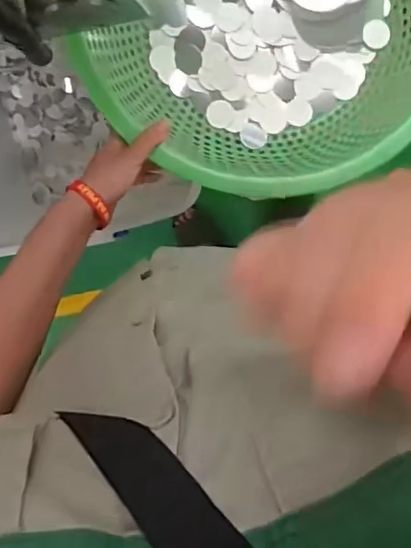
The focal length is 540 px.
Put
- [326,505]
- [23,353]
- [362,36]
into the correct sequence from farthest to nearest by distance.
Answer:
1. [362,36]
2. [23,353]
3. [326,505]

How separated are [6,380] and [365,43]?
544 mm

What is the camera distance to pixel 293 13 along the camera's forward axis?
0.614m

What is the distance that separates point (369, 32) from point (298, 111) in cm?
13.3

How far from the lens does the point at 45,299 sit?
1.670 ft

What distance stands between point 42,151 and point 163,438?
1198mm

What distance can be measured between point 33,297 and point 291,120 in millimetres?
376

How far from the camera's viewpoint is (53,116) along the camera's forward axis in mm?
1333

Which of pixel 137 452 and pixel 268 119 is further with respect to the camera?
pixel 268 119

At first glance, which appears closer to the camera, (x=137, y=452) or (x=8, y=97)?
(x=137, y=452)

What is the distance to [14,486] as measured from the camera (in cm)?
24.9

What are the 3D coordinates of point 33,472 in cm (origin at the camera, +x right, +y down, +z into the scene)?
(-7.2, 8.3, 25.5)

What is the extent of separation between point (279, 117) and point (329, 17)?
13.6cm

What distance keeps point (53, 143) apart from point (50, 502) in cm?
121.6

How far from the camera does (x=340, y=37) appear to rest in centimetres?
62.7

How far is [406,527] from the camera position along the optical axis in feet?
0.684

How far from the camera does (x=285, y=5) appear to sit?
0.615 m

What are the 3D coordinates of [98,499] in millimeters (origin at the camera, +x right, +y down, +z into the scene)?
(-44, 94, 253)

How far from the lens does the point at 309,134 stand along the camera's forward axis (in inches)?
26.05

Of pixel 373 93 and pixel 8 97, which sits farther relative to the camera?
pixel 8 97

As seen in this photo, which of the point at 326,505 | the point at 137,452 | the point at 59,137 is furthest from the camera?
the point at 59,137

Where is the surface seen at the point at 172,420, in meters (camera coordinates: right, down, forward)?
(-0.015, 0.073, 0.294)

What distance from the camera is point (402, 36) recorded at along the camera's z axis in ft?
2.014
